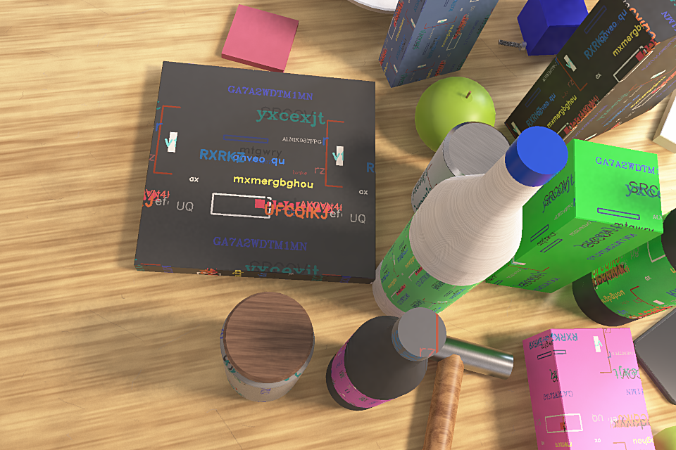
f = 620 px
<question>Distance of the jar located at (266,345) from the lens?
Options: 205.2 cm | 94.9 cm | 43.9 cm</question>
<answer>43.9 cm</answer>
<question>Length of the straight line joining the point at (520,367) and the bolt located at (513,44)?
Options: 76.1 cm | 38.2 cm</question>
<answer>38.2 cm</answer>
<question>At what distance from the camera does the box located at (585,216) appear?
Options: 136.5 cm | 66.5 cm | 46.5 cm | 95.3 cm</question>
<answer>46.5 cm</answer>
<question>Tell me the distance between the point at (630,349) and the jar located at (266,345).
Options: 22.4 cm | 34.5 cm | 9.4 cm | 14.5 cm</question>
<answer>34.5 cm</answer>
<question>Not the pixel distance, the real one: how far is the point at (46,38) from the box located at (585,216)?
Options: 57.2 cm | 36.0 cm | 22.6 cm</question>
<answer>57.2 cm</answer>
<question>How far away does the point at (477,109) sit from the point where this was shot?
Options: 62.0 cm | 44.2 cm</question>
<answer>62.0 cm</answer>
<question>The bolt located at (513,44) and the bottle located at (384,358): which is further from the camera?
Options: the bolt | the bottle</question>
<answer>the bolt</answer>
